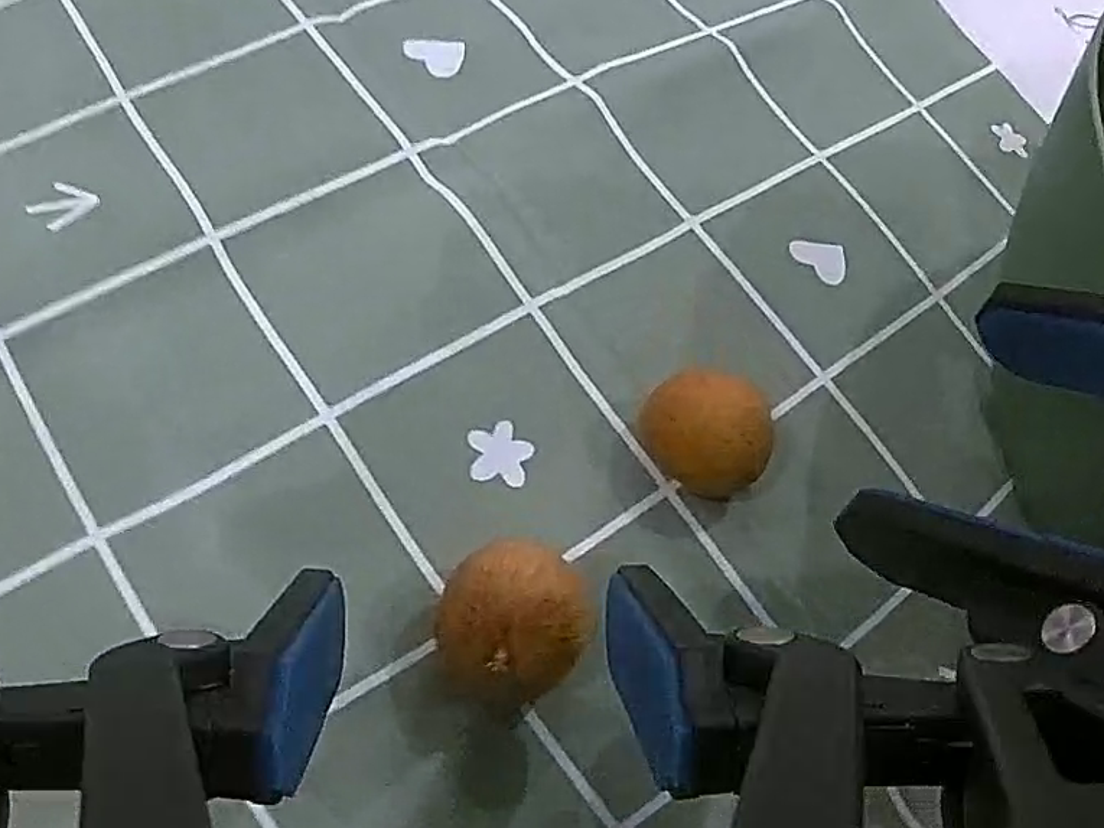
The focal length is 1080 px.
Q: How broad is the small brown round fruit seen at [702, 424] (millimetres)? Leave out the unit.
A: 26
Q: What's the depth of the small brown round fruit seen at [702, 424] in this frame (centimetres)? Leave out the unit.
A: 20.0
